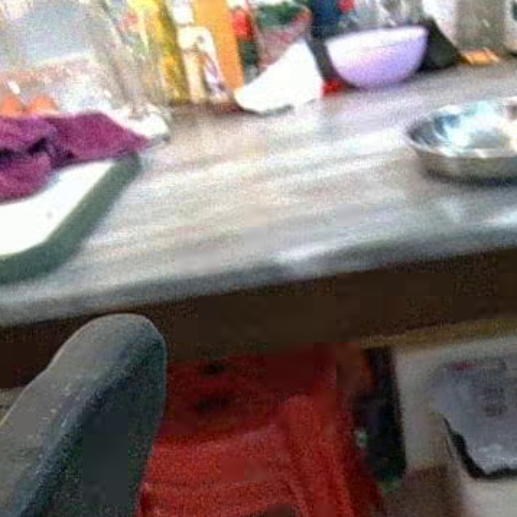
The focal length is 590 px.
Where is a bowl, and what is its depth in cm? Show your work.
Pixel: (379, 58)
Opposite edges: (333, 64), (424, 52)
Apparent span = √((424 - 333)² + (64 - 52)²) = 92 px
True span ≈ 12.7 cm
Depth = focal length · true span / apparent span = 590 · 12.7 / 92 = 81.4 cm
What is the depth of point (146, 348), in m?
0.091
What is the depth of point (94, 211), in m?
0.494
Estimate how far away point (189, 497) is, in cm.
65.0
